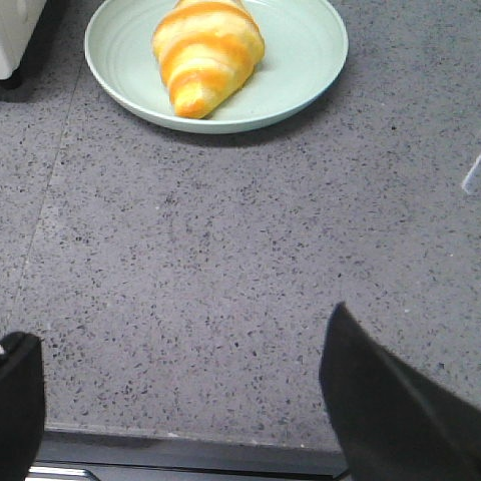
Is the gap between the fingertips and the pale green plate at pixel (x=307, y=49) smaller than 150 mm?
(A) No
(B) Yes
-> A
For the fingers to point straight at the bread, how much horizontal and vertical travel is needed?
(A) 20 mm right; 65 mm up
(B) 20 mm left; 65 mm up
(C) 20 mm left; 65 mm down
(D) 20 mm right; 65 mm down
-> A
How far in front of the tool tip does the bread sit along the gripper's axis, ignoring sideways offset?
(A) 265 mm
(B) 27 mm
(C) 57 mm
(D) 123 mm
-> A
